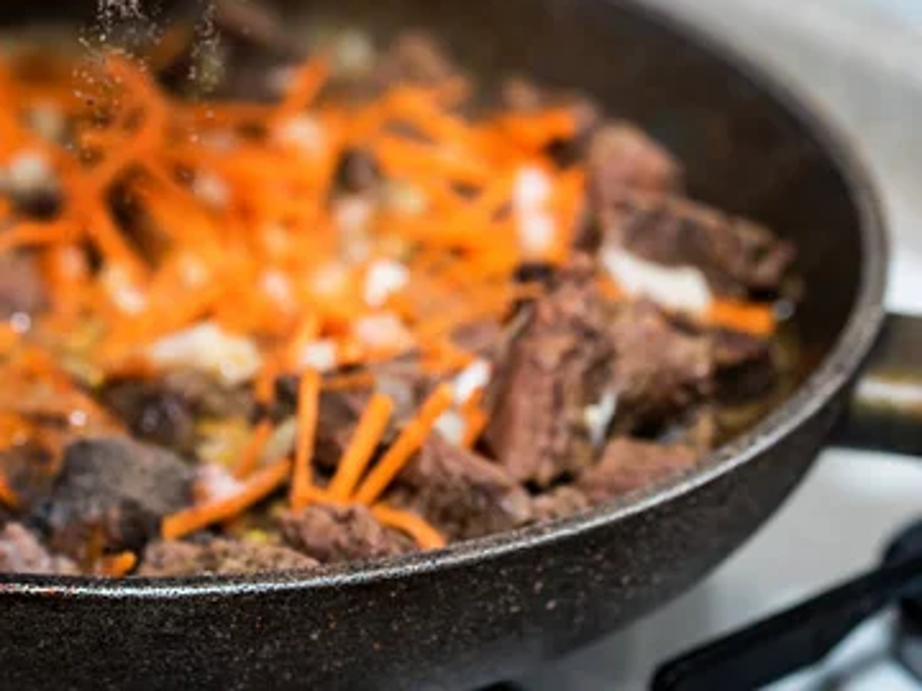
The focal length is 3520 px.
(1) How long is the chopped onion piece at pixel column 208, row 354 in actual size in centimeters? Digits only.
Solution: 2.0
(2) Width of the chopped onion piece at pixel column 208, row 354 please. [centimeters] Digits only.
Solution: 0.9
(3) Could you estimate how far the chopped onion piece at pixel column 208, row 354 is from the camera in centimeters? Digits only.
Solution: 61.8
